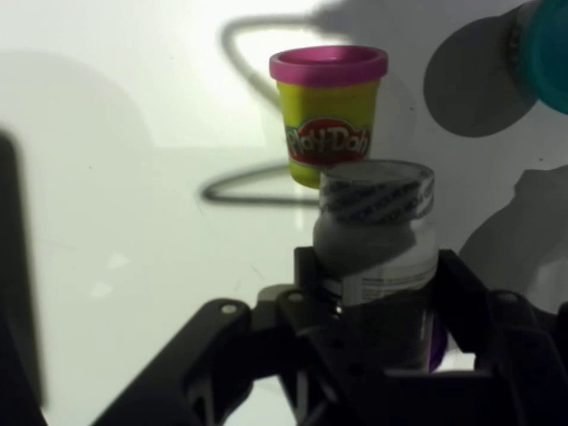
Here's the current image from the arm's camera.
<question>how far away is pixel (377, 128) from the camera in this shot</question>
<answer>221 mm.</answer>
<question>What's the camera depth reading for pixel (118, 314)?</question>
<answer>295 mm.</answer>
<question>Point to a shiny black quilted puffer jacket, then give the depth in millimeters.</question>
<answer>Not in view.</answer>
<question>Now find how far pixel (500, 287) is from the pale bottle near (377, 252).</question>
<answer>143 mm.</answer>
